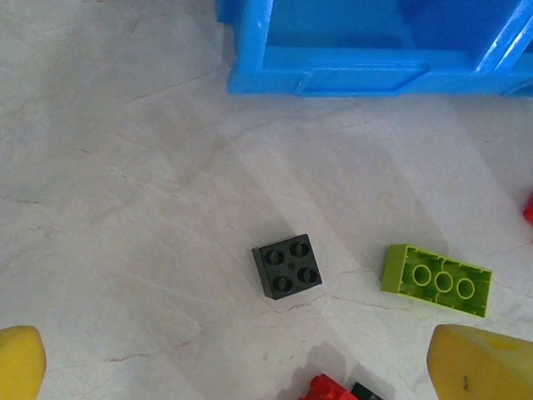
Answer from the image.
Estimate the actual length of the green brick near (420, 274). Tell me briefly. Best guess, 6.7 centimetres.
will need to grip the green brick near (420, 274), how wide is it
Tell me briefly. Just about 3.0 centimetres.
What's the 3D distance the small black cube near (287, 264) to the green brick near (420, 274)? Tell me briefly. ~9.0 centimetres
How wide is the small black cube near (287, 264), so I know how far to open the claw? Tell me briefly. Probably around 3.3 centimetres.
